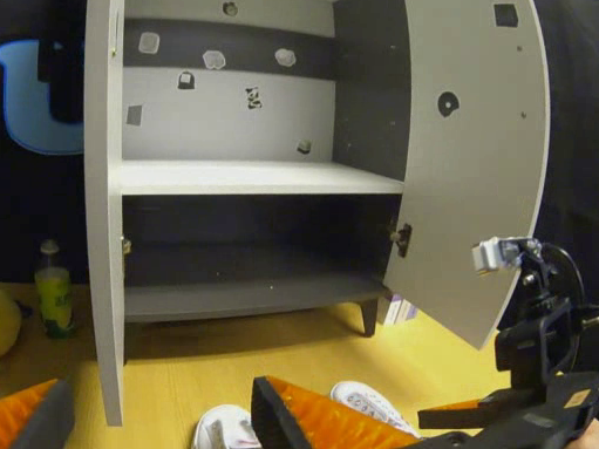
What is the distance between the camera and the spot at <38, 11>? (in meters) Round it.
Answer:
Approximately 0.55 m
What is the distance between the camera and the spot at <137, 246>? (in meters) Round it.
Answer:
Approximately 0.70 m
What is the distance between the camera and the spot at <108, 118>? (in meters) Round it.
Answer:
Approximately 0.20 m
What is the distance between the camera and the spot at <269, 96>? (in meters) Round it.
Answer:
Approximately 0.75 m
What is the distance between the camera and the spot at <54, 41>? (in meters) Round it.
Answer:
Approximately 0.59 m
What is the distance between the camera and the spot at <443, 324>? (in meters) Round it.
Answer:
Approximately 0.53 m
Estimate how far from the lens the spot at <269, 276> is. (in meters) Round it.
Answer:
Approximately 0.66 m
